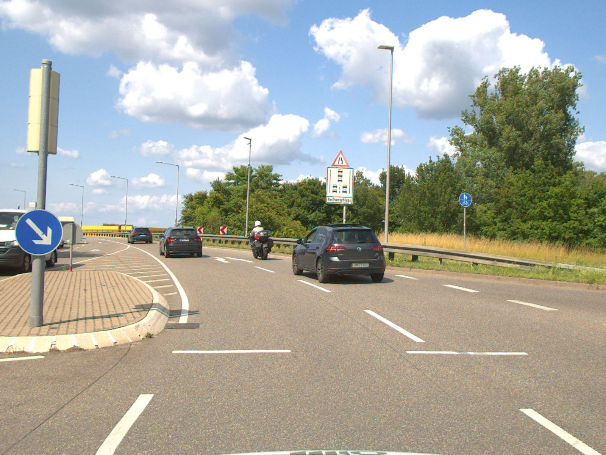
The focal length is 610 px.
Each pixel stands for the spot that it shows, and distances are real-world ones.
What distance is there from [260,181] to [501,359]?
66347mm

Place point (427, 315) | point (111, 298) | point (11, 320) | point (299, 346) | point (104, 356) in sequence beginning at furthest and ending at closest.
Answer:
1. point (111, 298)
2. point (427, 315)
3. point (11, 320)
4. point (299, 346)
5. point (104, 356)

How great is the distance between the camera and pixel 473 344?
8015 mm

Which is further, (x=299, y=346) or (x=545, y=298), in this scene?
(x=545, y=298)

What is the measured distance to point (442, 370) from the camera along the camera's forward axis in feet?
21.9

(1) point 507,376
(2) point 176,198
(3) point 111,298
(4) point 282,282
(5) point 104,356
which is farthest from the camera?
(2) point 176,198

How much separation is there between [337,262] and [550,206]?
182ft

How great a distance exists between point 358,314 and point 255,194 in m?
50.8

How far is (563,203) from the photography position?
204 ft

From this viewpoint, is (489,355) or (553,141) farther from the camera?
(553,141)

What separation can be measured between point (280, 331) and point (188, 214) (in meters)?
63.1

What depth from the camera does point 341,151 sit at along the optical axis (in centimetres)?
2824

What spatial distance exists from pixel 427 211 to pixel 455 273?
52.8 metres

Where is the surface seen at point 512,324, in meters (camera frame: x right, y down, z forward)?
(3.27, 1.44, 9.54)

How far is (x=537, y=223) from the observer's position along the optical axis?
62.7 metres

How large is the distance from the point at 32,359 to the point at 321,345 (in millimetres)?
3428

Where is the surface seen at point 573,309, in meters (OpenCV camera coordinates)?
(4.91, 1.42, 11.07)

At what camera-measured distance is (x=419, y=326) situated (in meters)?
9.33

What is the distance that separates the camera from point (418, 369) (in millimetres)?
6598

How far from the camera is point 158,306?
1031cm

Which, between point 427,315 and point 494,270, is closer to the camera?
point 427,315

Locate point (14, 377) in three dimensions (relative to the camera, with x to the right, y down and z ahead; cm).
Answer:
(-292, 144, 619)

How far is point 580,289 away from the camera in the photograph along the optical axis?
14505mm
